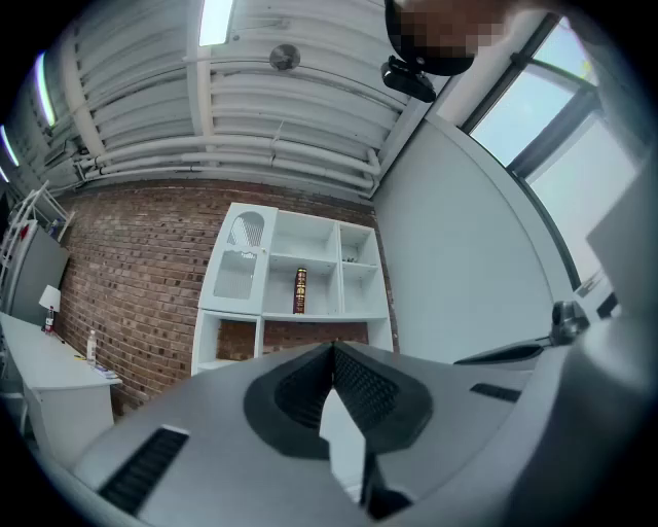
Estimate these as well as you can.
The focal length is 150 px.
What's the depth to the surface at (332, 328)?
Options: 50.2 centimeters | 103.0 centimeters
103.0 centimeters
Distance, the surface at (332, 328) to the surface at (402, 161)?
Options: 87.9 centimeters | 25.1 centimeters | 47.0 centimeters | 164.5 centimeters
164.5 centimeters
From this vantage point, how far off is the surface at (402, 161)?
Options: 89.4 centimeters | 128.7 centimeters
128.7 centimeters
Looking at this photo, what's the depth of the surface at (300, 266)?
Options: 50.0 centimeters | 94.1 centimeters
94.1 centimeters
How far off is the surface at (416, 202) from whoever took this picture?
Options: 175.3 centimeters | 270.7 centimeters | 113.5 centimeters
113.5 centimeters
